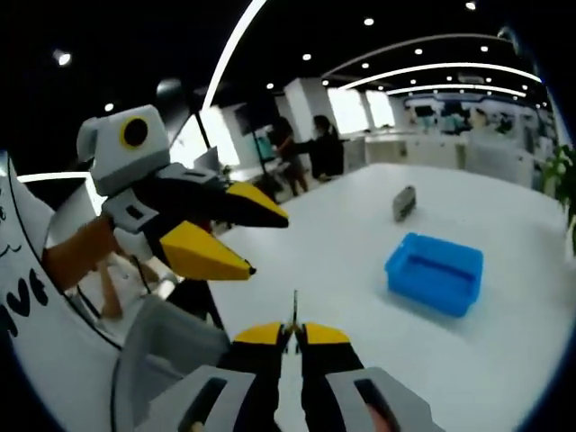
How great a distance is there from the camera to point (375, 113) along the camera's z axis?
487.1 cm

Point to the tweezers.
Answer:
(294, 310)

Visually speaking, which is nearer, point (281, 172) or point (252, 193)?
point (252, 193)

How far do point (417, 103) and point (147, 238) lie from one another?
7.019m

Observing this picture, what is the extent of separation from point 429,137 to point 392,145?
1162mm

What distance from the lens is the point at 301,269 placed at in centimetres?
42.7

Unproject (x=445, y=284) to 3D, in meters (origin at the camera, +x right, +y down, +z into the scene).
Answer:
(0.278, 0.098, 0.247)

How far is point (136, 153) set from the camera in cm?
10.2

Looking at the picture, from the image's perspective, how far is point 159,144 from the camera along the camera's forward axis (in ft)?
0.403

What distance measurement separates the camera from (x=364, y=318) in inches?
10.49

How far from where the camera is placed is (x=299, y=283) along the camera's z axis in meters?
0.387

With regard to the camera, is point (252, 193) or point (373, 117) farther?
point (373, 117)

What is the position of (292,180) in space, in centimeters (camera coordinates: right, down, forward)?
(3.6, -70.6, 265.5)

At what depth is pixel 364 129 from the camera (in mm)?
4983

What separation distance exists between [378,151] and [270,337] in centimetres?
397.1

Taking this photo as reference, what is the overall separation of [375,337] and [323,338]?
8.18 inches

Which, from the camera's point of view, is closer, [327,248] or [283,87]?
[327,248]

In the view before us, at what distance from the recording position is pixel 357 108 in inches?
185.68
